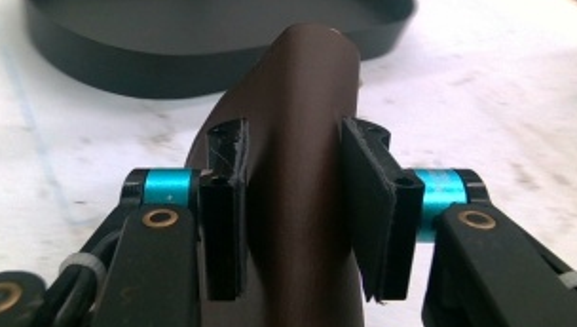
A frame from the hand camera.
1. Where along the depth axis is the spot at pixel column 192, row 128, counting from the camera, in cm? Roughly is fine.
21 centimetres.
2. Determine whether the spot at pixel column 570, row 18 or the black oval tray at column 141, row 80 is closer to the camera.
The black oval tray at column 141, row 80.
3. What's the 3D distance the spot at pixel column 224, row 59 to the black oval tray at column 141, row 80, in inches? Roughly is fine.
2 inches.
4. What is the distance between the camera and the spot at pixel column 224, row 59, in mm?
218 millimetres.
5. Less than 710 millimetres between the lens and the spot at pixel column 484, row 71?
Yep.
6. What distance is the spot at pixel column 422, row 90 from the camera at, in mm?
308 millimetres.
